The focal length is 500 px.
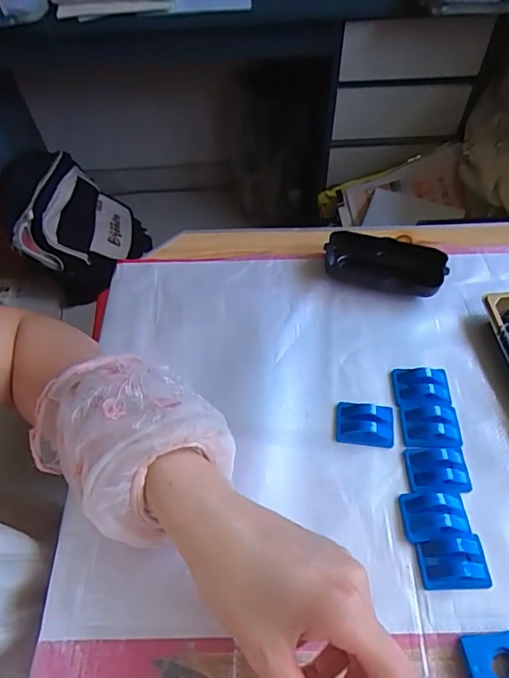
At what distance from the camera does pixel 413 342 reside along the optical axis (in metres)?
0.44

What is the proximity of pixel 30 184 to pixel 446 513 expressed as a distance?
1315mm

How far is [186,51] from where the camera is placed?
1.08m

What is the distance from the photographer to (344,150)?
1.21m

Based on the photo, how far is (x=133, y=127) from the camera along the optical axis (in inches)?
57.81

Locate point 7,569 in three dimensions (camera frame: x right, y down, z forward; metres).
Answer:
(-0.175, 0.163, 0.349)

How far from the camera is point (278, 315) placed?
17.98 inches

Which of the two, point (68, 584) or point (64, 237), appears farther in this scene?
point (64, 237)

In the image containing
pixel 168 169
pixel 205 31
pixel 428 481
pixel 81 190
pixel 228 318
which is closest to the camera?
pixel 428 481

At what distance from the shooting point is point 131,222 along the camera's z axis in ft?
5.12

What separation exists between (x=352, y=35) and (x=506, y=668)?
1.07 m

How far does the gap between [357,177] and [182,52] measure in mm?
508

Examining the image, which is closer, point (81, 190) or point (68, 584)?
point (68, 584)

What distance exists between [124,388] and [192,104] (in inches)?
47.70

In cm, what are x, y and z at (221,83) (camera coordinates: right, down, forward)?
(-7.9, -61.5, 120.5)

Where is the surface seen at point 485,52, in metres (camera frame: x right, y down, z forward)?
(0.486, -0.602, 1.055)

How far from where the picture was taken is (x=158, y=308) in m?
0.48

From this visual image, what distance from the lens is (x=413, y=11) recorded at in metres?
0.98

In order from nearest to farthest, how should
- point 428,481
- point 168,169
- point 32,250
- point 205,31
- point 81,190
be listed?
1. point 428,481
2. point 205,31
3. point 32,250
4. point 81,190
5. point 168,169

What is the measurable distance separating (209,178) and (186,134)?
22.8 cm

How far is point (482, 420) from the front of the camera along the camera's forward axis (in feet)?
1.31

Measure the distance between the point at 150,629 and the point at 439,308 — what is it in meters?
0.35

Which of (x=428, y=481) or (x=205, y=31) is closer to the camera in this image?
(x=428, y=481)
